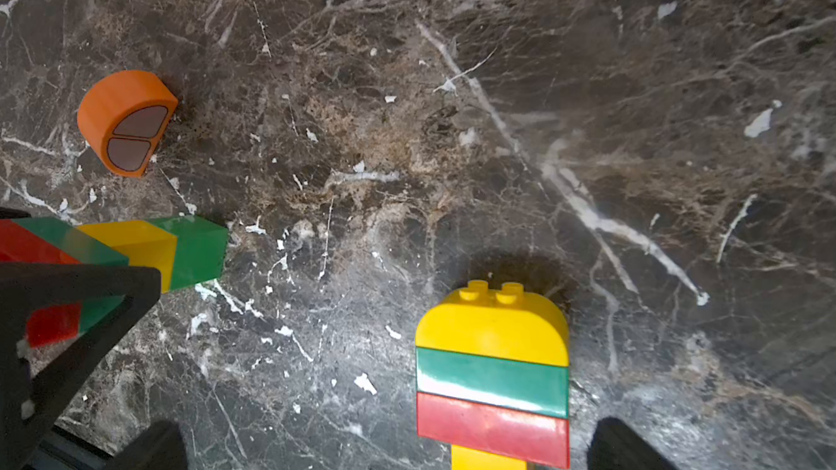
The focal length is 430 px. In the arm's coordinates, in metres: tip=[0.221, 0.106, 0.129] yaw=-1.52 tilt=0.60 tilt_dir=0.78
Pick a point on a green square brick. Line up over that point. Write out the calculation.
Green square brick: at (201, 246)
Spot straight below the gripper: (480, 326)
Error right in the picture ≈ -0.173 m
Error up in the picture ≈ 0.020 m
Picture right, in the arm's axes = (cos(yaw), sin(yaw)) = (cos(-1.52), sin(-1.52)) = (0.051, -0.999)
Picture up, in the arm's axes = (-sin(yaw), cos(yaw)) = (0.999, 0.051)
Move = error right · picture right + error up · picture up = -0.173 · (0.051, -0.999) + 0.020 · (0.999, 0.051) = (0.011, 0.174) m
Target = tip + move = (0.221, 0.106) + (0.011, 0.174) = (0.232, 0.280) m
Distance to move = √(0.011² + 0.174²) = 0.174 m
Lined up already (within 0.02 m)? 0.174 ≥ 0.02, so no
